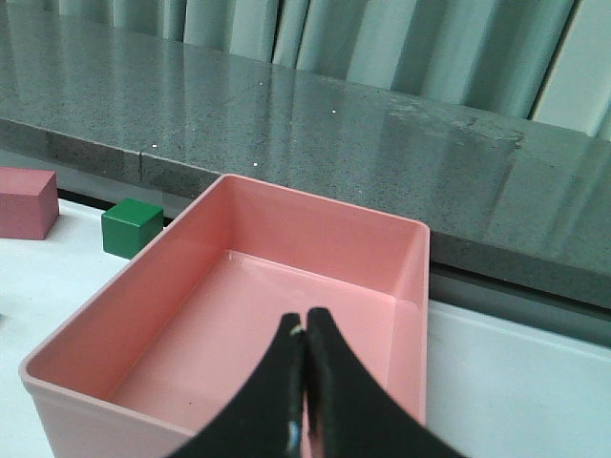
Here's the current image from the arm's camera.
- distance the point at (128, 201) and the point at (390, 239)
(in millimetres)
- 303 mm.
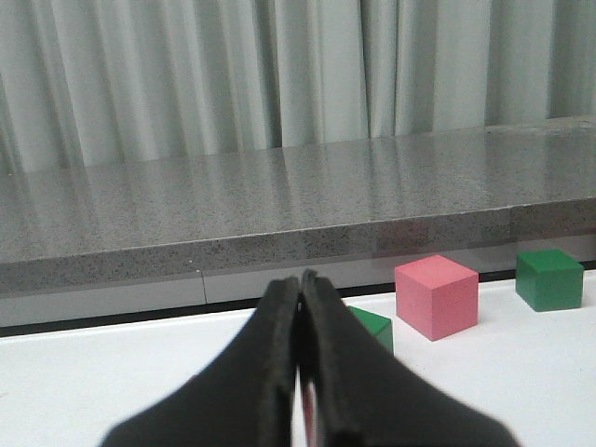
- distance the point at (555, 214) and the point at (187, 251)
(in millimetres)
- 435 mm.
